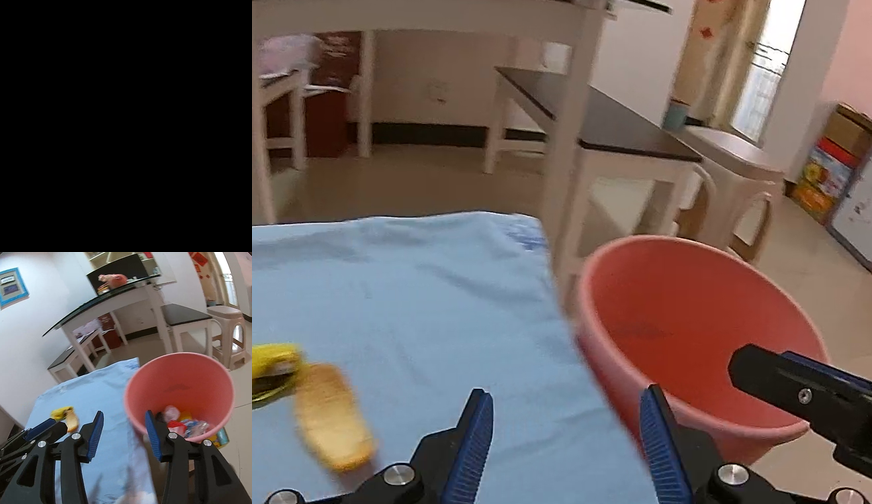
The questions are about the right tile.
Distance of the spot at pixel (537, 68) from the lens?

About 164.6 cm.

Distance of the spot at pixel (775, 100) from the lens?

About 241.1 cm.

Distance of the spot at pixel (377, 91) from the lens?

About 162.5 cm.

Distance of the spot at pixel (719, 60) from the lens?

About 300.9 cm.

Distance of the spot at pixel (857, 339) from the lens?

About 128.1 cm.

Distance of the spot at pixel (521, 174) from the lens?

About 172.0 cm.

